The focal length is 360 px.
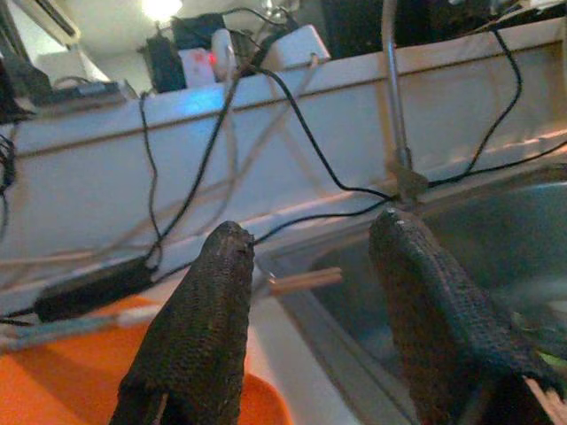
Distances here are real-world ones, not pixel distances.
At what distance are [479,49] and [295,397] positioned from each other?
58.9 centimetres

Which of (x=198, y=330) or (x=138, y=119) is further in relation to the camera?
(x=138, y=119)

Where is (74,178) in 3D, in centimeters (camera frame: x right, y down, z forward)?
(-26.3, -4.3, 44.2)

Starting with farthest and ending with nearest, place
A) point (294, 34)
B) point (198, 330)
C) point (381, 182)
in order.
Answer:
point (381, 182), point (294, 34), point (198, 330)

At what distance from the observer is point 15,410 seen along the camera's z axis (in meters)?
0.206

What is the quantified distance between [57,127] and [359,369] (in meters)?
0.422

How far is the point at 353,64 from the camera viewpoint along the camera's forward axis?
511mm

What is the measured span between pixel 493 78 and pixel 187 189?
0.533 m

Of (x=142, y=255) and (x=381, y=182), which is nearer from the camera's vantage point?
(x=142, y=255)

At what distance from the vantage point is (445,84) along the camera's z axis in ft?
1.907

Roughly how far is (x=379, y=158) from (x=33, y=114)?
1.517 ft

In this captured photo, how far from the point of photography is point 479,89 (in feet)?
1.980

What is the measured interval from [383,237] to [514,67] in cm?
59.3

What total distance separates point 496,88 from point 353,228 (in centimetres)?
37.0

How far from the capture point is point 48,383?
0.223 metres

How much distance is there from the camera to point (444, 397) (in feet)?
0.204

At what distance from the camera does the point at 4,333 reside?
0.238 metres

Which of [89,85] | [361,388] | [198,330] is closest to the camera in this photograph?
[198,330]

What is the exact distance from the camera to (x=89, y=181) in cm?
44.6

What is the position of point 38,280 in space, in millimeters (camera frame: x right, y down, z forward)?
(-314, 84, 450)

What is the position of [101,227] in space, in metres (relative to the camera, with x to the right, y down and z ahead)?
(-0.240, 0.019, 0.461)

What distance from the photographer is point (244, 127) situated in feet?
1.606

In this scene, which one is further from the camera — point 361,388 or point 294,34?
point 294,34
